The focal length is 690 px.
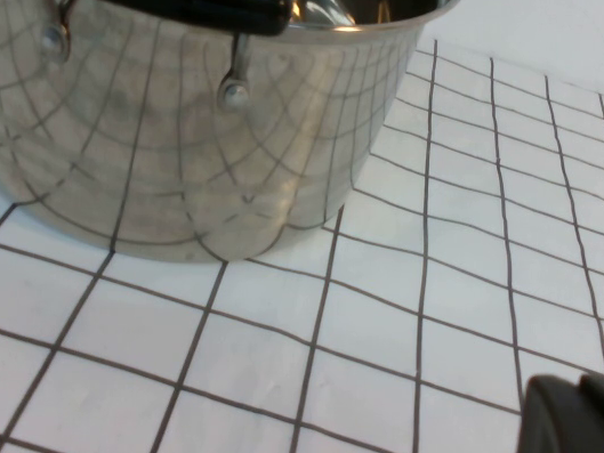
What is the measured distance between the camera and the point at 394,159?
16.39 inches

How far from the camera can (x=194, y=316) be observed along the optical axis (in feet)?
0.943

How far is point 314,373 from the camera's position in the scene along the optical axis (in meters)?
0.285

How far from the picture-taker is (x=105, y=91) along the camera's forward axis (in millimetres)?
241

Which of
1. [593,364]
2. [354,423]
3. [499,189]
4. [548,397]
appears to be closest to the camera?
[548,397]

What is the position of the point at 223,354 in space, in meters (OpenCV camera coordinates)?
(-0.032, 0.052, 0.278)

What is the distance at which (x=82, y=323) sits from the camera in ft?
0.883

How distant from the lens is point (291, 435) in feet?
0.858

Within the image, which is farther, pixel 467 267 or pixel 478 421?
pixel 467 267

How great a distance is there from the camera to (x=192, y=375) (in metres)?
0.267

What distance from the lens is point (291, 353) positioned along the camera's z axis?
289 mm

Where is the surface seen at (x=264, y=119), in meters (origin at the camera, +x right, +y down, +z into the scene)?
(-0.014, -0.040, 0.257)

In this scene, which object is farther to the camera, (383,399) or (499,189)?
(499,189)

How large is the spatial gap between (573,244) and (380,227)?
125 mm

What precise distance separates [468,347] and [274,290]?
0.095m

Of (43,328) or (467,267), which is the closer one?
(43,328)

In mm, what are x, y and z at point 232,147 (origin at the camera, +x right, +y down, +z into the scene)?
(-26, -30, 263)

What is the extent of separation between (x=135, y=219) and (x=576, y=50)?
1.346ft

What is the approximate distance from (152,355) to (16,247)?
7.4cm

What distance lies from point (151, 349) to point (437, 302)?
0.143 metres

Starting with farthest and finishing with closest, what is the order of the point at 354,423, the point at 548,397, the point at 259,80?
1. the point at 354,423
2. the point at 259,80
3. the point at 548,397

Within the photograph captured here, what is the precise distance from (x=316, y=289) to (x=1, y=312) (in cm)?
13.3

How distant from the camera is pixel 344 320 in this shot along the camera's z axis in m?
0.312
